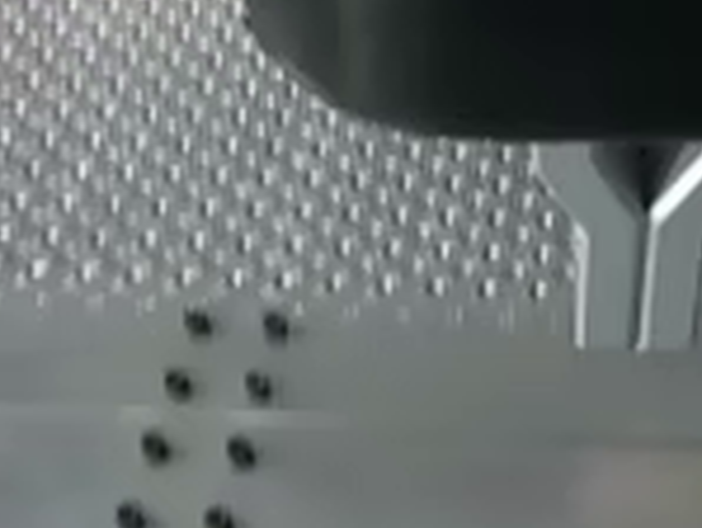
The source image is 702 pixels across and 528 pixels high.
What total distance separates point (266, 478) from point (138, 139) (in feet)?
0.654

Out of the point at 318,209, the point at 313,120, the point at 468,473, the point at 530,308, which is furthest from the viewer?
the point at 313,120

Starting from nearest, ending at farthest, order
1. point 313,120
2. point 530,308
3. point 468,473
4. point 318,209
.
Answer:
point 468,473 → point 530,308 → point 318,209 → point 313,120

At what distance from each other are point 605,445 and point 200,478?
14.0cm

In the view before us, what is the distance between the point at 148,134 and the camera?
0.640m

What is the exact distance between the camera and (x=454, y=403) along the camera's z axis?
0.512 meters

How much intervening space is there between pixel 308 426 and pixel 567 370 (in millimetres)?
96

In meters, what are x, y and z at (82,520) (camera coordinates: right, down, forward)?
(-0.089, 0.086, 0.496)

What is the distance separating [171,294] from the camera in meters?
0.568

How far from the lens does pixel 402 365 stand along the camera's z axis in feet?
1.731

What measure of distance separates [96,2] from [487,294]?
277mm

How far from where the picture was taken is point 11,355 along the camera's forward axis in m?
0.555

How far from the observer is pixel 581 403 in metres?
0.505

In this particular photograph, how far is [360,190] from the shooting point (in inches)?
23.53

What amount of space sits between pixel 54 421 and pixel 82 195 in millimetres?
122

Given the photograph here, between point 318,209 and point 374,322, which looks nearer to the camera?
point 374,322

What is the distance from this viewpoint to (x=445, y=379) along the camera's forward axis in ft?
1.707

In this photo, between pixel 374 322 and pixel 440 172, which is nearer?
pixel 374 322

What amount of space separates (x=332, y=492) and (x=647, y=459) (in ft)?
0.356

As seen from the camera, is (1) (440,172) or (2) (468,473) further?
(1) (440,172)

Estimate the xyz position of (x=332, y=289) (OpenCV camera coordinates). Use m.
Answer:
(-0.007, 0.010, 0.562)

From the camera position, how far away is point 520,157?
0.602 m

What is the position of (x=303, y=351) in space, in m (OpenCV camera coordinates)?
(-0.017, 0.032, 0.539)
